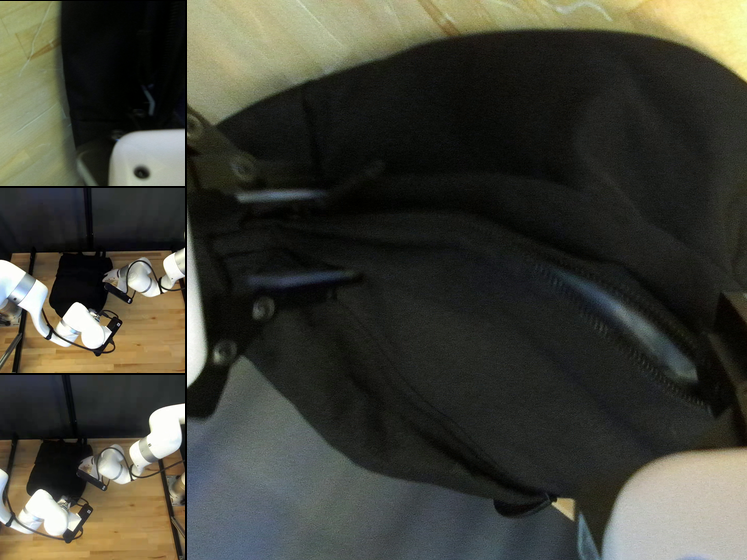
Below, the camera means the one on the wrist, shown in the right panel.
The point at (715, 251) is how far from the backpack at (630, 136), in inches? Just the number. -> 2.2
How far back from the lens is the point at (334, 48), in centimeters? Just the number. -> 31.8
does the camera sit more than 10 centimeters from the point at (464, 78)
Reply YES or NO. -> YES
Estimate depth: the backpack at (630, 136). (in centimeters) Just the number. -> 20.7
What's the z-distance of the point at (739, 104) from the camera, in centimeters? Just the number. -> 20.7
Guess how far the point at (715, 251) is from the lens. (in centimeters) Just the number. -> 19.1
